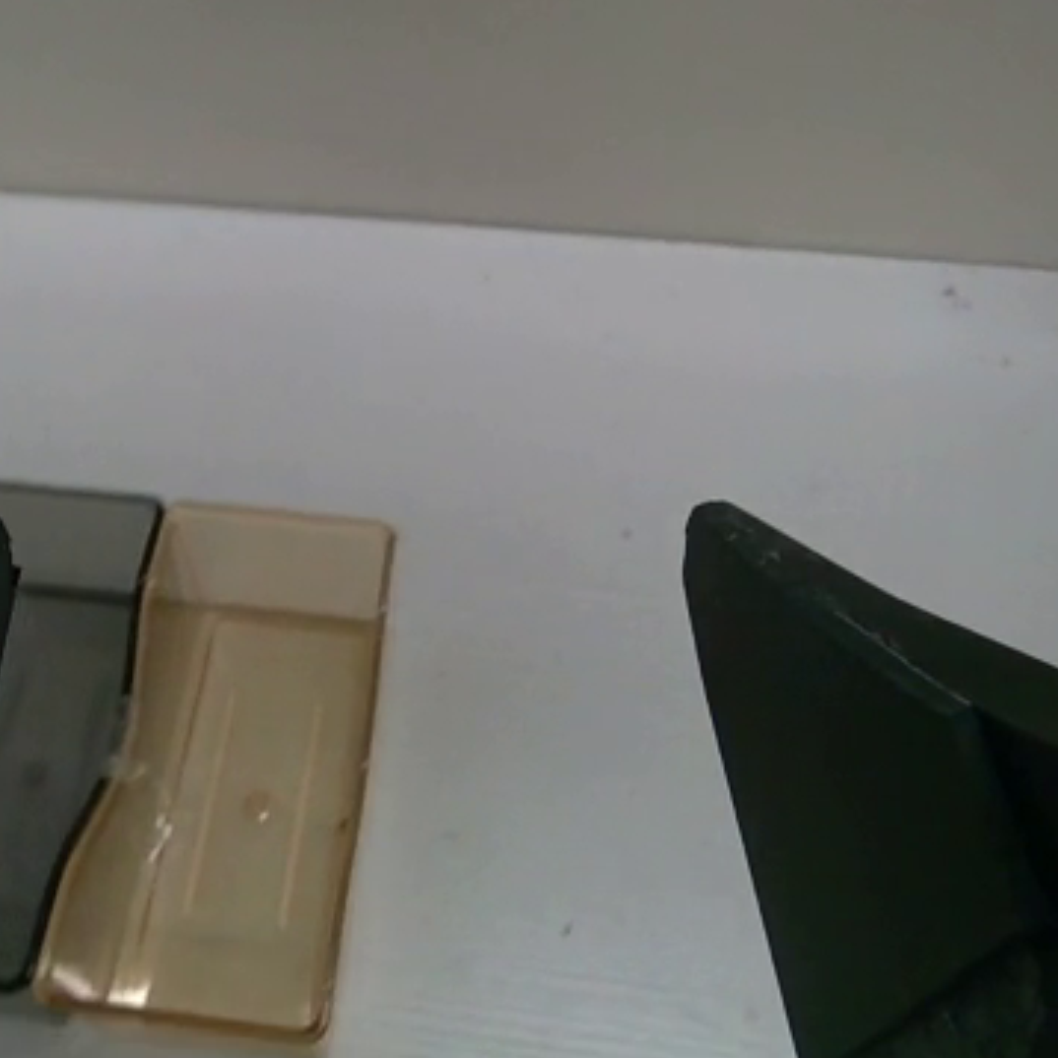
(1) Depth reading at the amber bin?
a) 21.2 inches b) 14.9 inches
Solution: b
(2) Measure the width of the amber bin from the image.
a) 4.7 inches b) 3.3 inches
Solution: b
